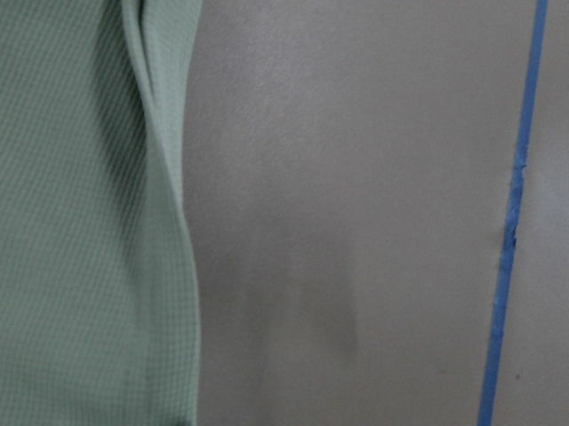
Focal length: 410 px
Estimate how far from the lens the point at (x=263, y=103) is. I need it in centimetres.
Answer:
19.7 centimetres
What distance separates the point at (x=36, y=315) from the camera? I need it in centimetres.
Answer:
15.5 centimetres
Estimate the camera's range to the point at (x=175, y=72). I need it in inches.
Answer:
7.1 inches
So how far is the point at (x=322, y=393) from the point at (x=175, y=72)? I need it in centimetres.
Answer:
16.3 centimetres
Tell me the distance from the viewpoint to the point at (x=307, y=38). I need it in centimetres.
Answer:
21.1 centimetres
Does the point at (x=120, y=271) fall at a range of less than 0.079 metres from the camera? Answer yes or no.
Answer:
no
